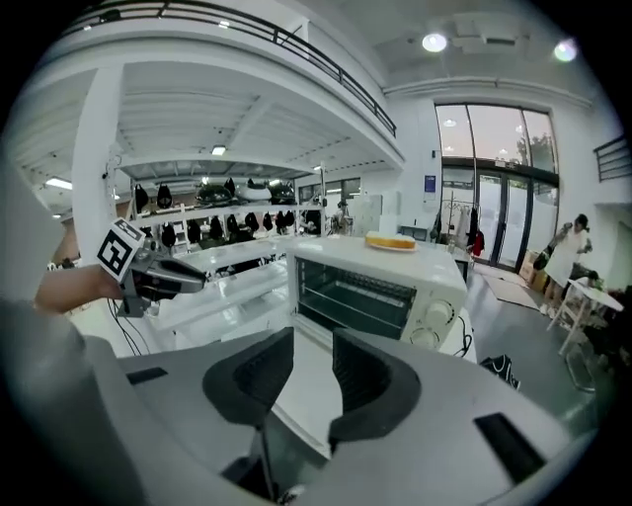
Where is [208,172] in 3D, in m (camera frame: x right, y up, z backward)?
(-1.066, 0.848, -1.214)

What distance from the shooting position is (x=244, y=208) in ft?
3.676

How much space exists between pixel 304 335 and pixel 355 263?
0.992ft

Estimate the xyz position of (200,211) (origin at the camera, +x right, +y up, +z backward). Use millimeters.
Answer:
(-813, 316, -901)

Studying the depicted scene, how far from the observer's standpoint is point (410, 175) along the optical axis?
10.963 feet

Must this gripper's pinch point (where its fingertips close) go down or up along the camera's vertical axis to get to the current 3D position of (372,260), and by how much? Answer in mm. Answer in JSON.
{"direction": "up", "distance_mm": 43}

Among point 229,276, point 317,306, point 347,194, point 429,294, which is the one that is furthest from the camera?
point 347,194

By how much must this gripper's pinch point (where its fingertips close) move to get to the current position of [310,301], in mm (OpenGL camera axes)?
(-4, -98, -369)

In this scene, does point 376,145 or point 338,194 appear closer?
point 376,145

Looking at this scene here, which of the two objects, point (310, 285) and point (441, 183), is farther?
point (441, 183)

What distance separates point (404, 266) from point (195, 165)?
153.8 cm

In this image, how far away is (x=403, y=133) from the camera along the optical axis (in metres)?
3.086

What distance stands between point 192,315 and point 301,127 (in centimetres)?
301.2

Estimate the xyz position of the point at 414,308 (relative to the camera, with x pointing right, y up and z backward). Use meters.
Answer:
(0.176, -0.093, -0.224)

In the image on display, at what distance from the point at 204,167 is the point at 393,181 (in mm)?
4393

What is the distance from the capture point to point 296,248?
40.4cm

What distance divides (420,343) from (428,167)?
4637mm

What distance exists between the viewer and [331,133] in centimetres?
233.9

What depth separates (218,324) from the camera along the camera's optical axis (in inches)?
58.15

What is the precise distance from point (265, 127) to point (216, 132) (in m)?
0.826

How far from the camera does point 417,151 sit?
3028mm

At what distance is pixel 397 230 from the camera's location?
12.291 ft

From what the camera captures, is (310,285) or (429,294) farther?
(310,285)

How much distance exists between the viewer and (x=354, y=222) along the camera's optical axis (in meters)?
4.449

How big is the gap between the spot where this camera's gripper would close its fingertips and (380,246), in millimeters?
313

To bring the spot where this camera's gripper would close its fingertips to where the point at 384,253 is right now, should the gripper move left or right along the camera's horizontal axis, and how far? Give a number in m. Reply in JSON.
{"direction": "right", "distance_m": 0.179}

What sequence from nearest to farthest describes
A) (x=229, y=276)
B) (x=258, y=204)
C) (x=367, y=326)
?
(x=367, y=326), (x=258, y=204), (x=229, y=276)
